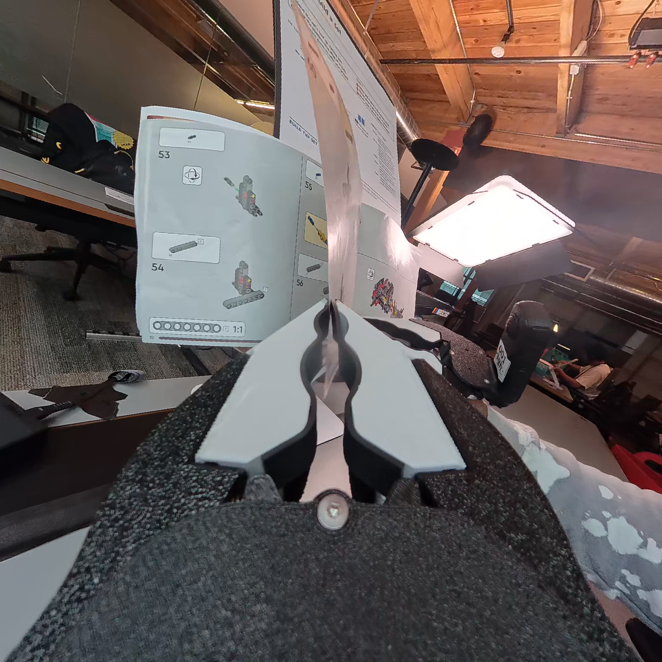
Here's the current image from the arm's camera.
The real-world distance between point (20, 464) and point (299, 614) is approximately 34 centimetres.
Point (49, 208) is at a depth of 114 centimetres.
Point (648, 63) and point (49, 208) are 371 centimetres apart.
Of point (540, 132) and point (299, 614), the lower depth value goes to point (299, 614).
The real-world distance between point (628, 224) and point (619, 513) is approximately 420 centimetres.
Comparing point (20, 464) and point (619, 513), the smaller distance from the camera belongs to point (20, 464).
Between point (628, 224) and point (648, 63), the one closer to the camera is point (648, 63).
